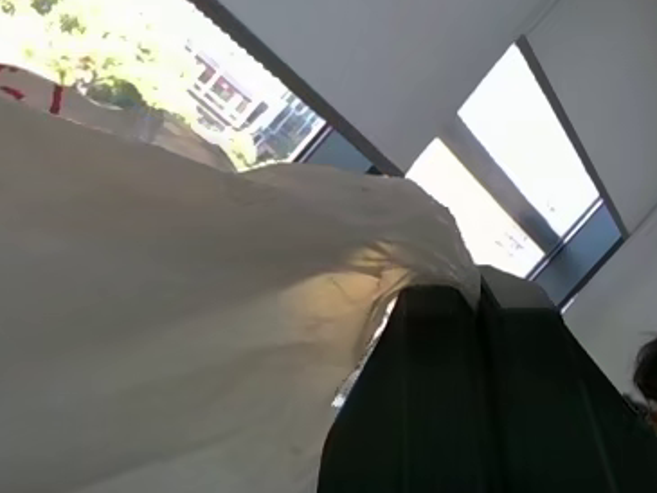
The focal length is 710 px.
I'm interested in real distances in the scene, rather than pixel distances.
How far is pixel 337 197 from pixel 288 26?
111.9 centimetres

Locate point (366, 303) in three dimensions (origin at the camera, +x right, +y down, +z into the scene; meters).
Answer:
(0.006, 0.008, 0.104)

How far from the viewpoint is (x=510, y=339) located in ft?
0.248

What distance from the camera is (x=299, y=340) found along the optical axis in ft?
0.369

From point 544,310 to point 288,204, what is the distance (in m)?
0.035

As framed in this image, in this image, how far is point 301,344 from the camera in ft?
0.370

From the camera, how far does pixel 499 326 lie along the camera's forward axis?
3.07 inches

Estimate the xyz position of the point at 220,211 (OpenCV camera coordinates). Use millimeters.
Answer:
(-14, -5, 97)

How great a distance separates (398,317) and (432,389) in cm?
1.4

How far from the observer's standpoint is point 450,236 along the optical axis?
9.7 cm

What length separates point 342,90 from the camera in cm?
131.5

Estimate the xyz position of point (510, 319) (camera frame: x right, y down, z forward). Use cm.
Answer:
(2.1, 0.8, 7.9)

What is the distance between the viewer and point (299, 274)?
0.102 m

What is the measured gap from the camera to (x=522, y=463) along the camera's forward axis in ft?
0.205

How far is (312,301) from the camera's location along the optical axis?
0.105m
